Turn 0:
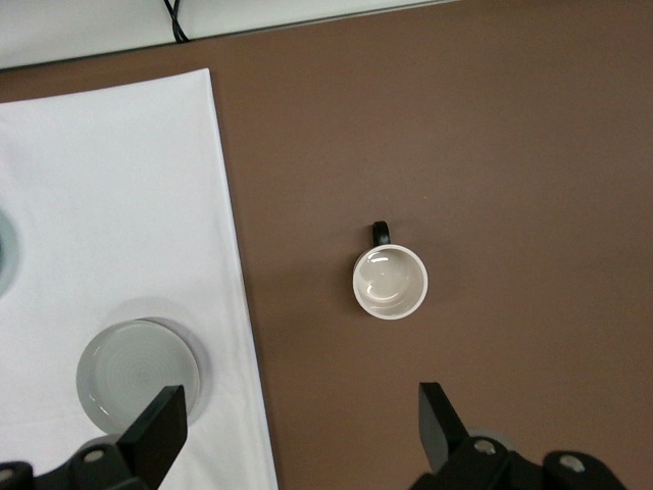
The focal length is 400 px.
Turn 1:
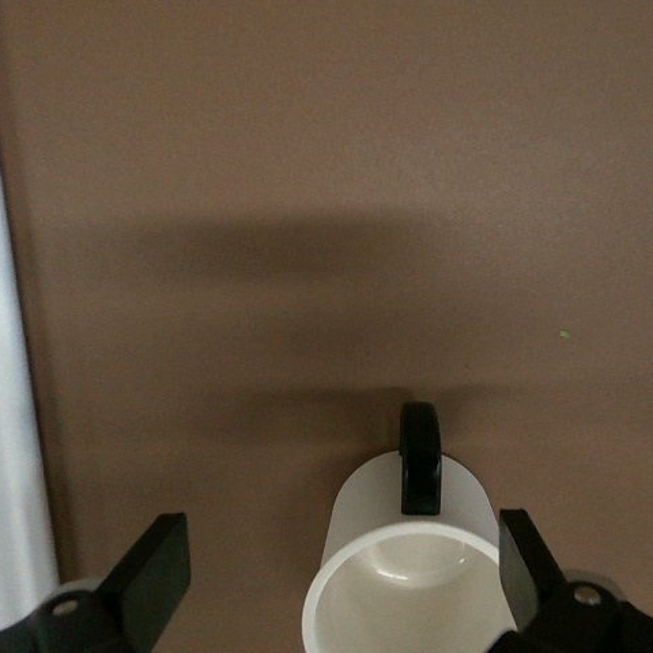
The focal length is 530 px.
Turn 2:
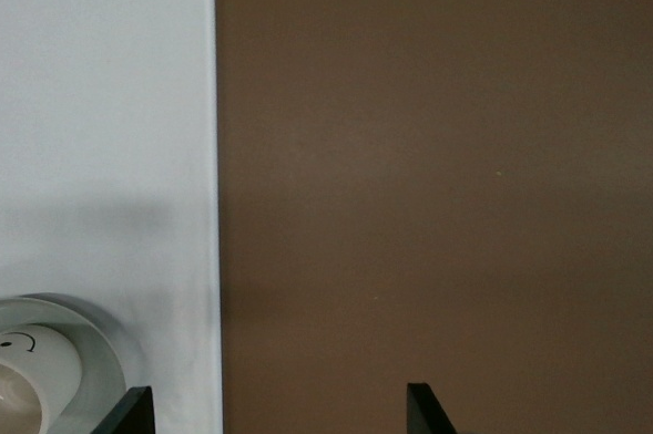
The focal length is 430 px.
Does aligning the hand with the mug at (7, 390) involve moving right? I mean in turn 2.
No
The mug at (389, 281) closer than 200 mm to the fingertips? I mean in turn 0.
No
